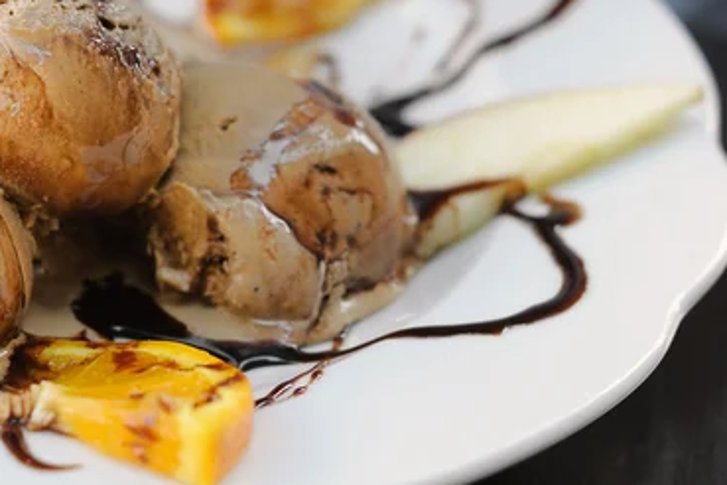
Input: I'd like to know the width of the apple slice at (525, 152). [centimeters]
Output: 1.7
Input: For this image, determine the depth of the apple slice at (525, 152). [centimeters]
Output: 36.5
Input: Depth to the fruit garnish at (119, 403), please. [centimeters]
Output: 28.6
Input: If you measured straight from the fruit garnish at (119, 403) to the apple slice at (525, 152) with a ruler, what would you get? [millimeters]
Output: 113
